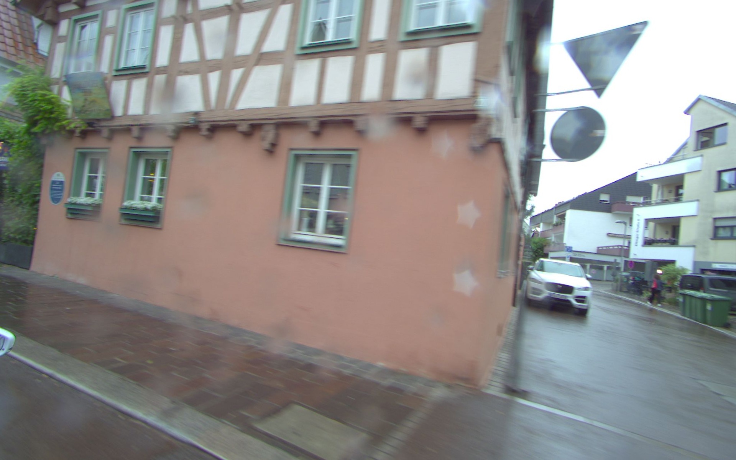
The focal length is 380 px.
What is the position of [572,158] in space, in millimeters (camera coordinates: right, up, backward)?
(2185, 854, -4079)

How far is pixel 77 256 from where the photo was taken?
7171mm

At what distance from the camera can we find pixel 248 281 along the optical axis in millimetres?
5454

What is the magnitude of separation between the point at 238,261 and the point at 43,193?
535cm

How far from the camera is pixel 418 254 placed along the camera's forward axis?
4535mm

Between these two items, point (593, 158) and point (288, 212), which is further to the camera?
point (288, 212)

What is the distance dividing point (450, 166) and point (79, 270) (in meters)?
7.06

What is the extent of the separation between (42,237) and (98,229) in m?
1.78

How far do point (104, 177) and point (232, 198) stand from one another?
3.07 metres

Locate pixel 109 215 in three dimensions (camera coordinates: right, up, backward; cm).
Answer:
(-471, 44, -684)

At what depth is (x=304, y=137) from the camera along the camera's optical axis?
5229 mm

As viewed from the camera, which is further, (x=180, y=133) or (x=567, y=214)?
(x=567, y=214)

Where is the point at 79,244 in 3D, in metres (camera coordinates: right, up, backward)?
(-5.53, -0.08, -7.20)

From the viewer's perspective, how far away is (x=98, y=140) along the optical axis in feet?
23.3

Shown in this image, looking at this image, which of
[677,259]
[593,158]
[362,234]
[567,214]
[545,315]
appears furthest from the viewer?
[567,214]

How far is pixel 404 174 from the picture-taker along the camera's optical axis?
4632 mm

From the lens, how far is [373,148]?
4.85m

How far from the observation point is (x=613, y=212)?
4712 cm

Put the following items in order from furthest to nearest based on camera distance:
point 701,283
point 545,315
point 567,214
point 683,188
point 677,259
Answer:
point 567,214
point 683,188
point 677,259
point 701,283
point 545,315

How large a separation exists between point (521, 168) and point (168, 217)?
7768 mm

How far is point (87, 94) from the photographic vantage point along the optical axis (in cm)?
667

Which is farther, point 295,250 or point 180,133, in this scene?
point 180,133

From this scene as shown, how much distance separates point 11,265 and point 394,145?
28.4 ft
